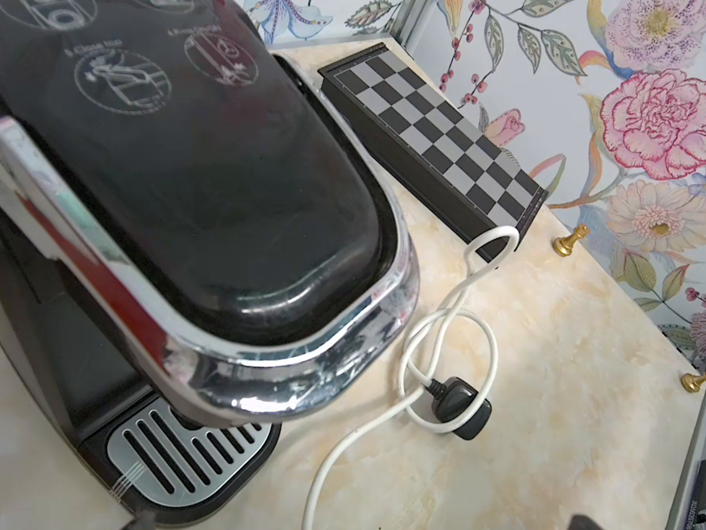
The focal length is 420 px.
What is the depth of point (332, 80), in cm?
51.2
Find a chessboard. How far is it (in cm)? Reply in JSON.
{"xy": [465, 178], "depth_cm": 52.7}
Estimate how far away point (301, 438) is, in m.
0.326
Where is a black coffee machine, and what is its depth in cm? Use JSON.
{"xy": [168, 213], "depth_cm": 10.0}
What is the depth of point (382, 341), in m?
0.125
